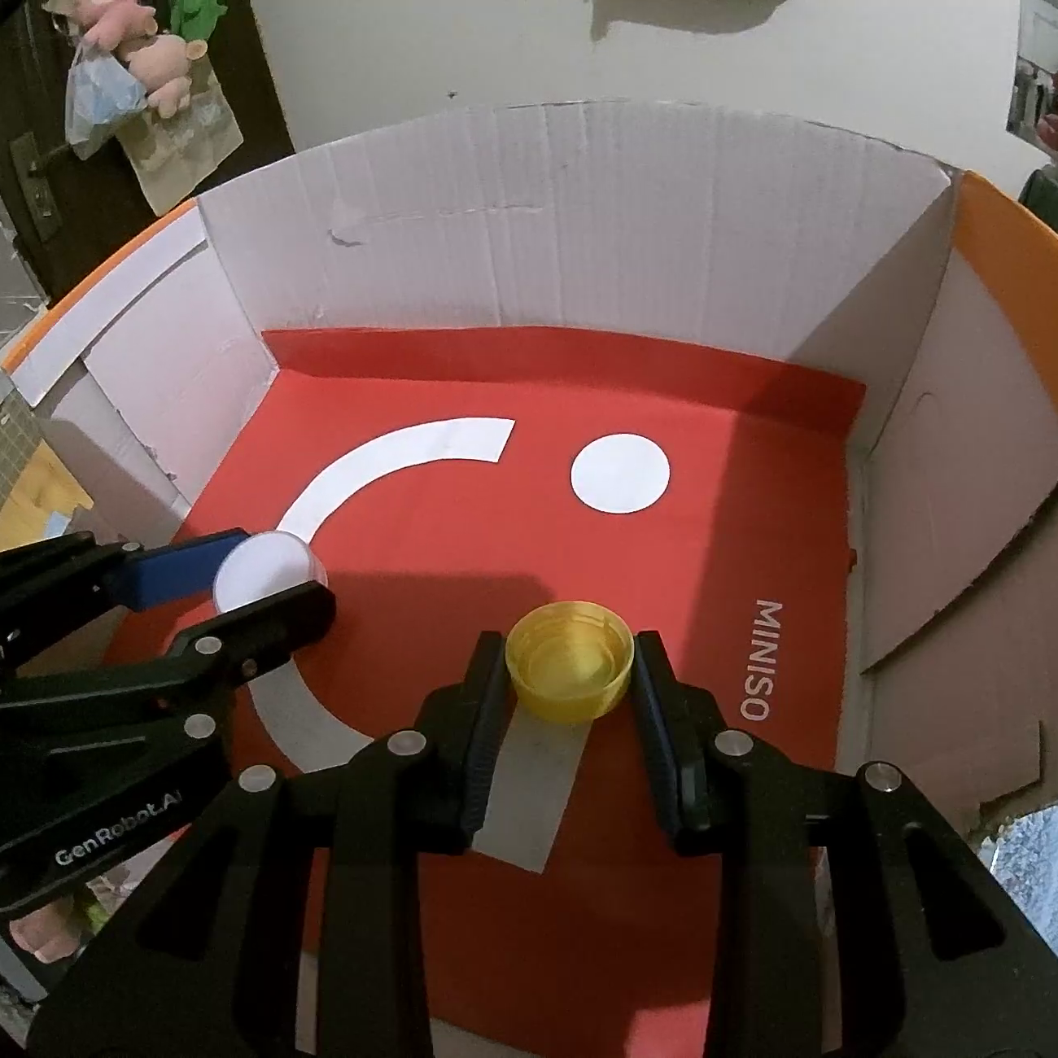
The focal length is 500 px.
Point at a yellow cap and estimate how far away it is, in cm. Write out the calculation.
Position in the image: (567, 652)
Endpoints: (569, 601), (569, 723)
Size in the image = 723 - 601 = 122 px
Physical size ~ 3.0 cm
Depth = focal length * physical size / size in the image = 500 * 3.0 / 122 = 12.3 cm
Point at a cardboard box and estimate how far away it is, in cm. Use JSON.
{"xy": [987, 563], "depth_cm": 7.2}
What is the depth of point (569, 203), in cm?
12.9
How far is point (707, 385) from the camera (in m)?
0.164
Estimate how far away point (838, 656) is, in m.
0.120
